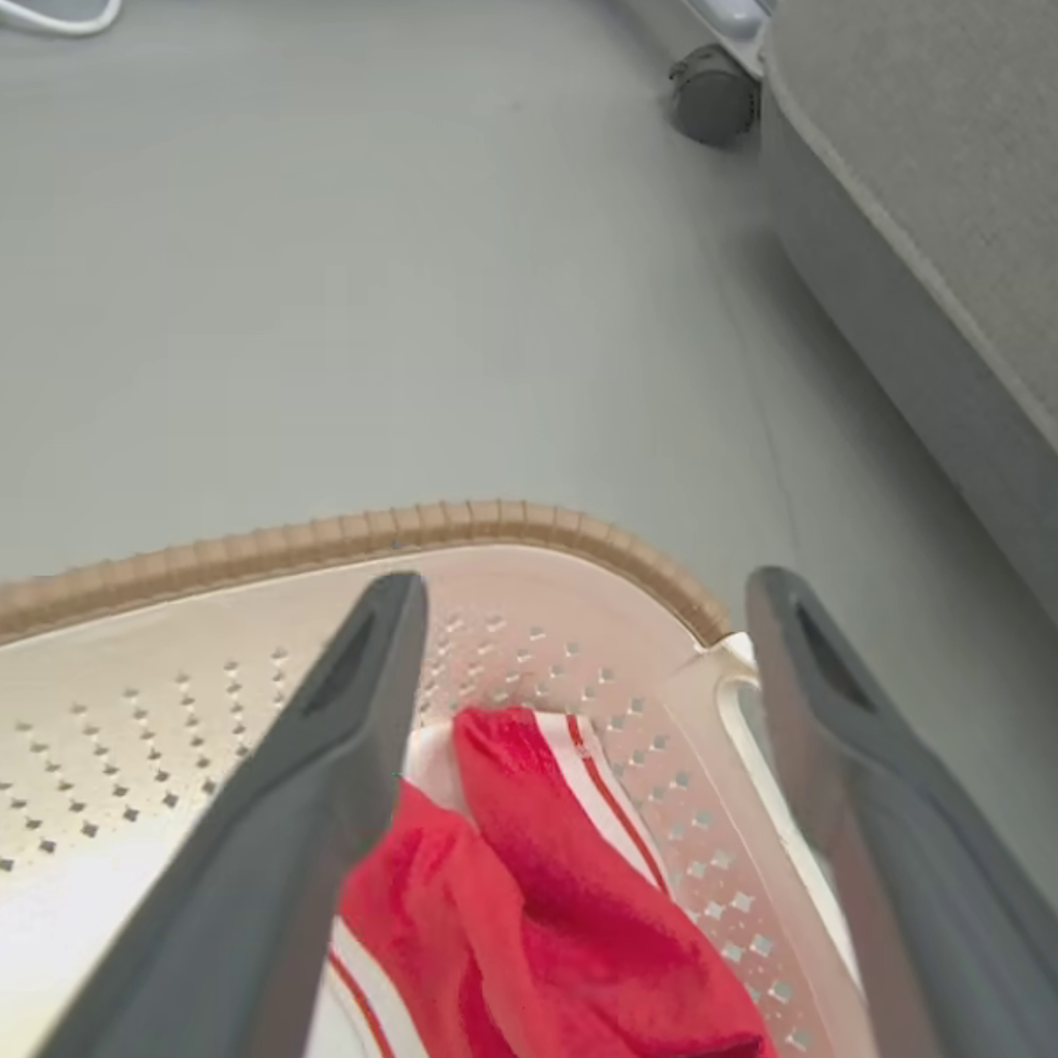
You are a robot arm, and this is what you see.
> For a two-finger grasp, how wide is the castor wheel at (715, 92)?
6.6cm
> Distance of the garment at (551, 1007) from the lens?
19.5cm
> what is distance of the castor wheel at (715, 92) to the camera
57.4cm
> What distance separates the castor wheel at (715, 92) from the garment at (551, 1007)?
56.2cm
